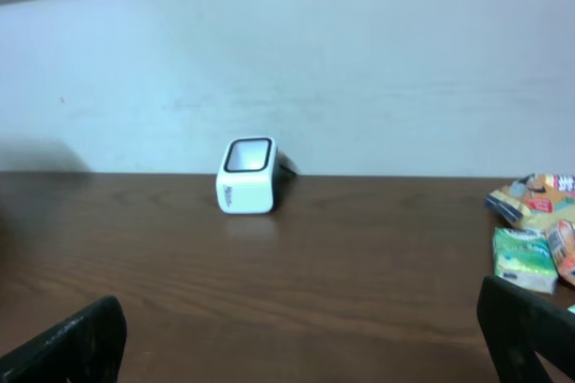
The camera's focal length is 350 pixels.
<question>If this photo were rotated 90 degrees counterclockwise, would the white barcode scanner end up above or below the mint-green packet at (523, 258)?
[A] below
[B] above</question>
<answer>[A] below</answer>
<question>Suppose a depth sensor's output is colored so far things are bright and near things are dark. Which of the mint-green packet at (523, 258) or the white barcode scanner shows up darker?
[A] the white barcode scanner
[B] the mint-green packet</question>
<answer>[B] the mint-green packet</answer>
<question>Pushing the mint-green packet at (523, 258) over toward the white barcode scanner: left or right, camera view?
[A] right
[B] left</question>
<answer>[B] left</answer>
